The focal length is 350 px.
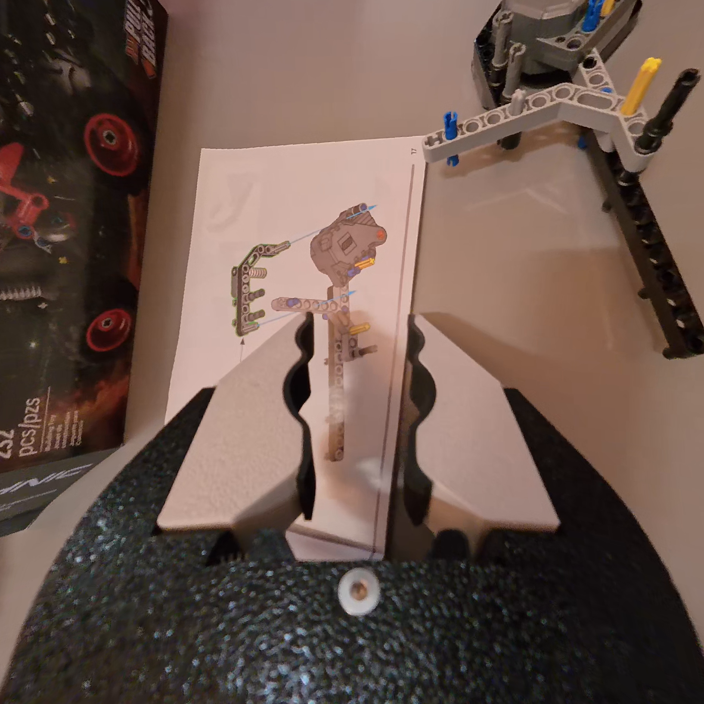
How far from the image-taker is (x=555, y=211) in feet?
0.493

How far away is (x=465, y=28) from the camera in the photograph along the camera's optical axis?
166 millimetres

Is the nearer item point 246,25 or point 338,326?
point 338,326

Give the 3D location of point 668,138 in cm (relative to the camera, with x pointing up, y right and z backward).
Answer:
(8.8, 13.1, -14.0)

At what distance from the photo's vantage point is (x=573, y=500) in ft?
0.214

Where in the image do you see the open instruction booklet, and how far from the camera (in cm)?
(306,253), 18.0 cm

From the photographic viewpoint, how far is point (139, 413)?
0.664 feet

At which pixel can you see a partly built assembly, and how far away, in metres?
[575,88], 0.123 metres

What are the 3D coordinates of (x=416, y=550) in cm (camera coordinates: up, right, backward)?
(-9.1, 2.9, -15.7)

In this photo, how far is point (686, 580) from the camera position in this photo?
0.421ft

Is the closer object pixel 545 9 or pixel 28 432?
pixel 545 9

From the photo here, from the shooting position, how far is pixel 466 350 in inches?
6.18

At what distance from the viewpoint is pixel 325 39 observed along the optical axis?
0.186 meters

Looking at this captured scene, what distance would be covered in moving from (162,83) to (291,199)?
0.392ft

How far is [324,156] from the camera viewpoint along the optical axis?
0.181m

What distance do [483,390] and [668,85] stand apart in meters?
0.163

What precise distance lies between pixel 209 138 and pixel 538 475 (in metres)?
0.232

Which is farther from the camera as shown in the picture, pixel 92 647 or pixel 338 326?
pixel 338 326

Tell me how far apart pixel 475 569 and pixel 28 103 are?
22.9 cm
